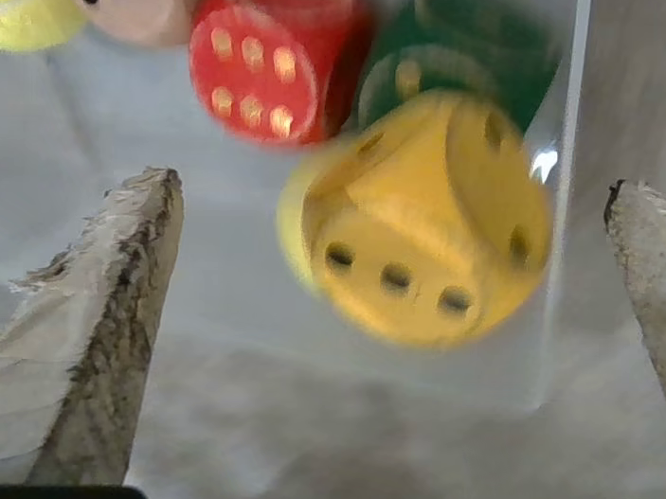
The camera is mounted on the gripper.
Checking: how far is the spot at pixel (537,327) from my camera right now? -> 27.5 centimeters.
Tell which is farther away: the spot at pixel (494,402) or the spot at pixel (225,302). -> The spot at pixel (225,302).
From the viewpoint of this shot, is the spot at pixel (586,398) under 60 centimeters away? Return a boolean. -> True
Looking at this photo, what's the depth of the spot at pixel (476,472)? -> 35.1 centimeters.
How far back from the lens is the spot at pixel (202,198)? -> 31.8 centimeters.
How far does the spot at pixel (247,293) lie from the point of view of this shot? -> 34.7 centimeters.
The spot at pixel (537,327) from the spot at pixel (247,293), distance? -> 15.8 centimeters.
